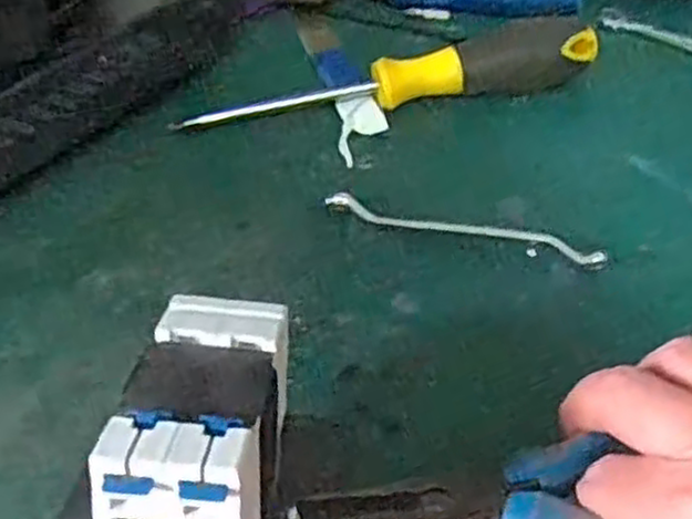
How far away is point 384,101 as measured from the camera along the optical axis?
0.392 meters

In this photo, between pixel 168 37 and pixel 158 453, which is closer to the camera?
pixel 158 453

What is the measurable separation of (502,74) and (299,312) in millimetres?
178

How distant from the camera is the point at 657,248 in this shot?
352 millimetres

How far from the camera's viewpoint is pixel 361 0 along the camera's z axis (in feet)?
1.451

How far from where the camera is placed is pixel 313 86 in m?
0.413

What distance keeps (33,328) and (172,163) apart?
10.0 cm

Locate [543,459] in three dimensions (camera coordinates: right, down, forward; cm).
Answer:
(6.2, 6.3, 25.1)

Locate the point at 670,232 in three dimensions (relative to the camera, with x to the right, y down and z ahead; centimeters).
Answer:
(14.4, -1.2, 35.5)

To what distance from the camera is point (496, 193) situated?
1.213 ft

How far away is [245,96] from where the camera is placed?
1.344ft

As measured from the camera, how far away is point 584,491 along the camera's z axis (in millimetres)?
230

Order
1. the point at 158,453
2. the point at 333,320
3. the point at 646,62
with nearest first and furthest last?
the point at 158,453 < the point at 333,320 < the point at 646,62

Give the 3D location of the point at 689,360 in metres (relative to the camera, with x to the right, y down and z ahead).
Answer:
(0.101, 0.030, 0.233)

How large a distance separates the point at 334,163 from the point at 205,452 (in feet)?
0.680

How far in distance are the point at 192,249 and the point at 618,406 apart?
0.628 feet

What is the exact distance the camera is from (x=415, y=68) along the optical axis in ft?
1.277

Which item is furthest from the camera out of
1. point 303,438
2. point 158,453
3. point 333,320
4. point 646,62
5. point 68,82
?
point 646,62

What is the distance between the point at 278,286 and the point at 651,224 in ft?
0.552

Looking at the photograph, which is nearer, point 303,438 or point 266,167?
point 303,438

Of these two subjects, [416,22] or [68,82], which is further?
[416,22]

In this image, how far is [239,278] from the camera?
338mm

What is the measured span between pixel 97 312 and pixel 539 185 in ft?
0.655
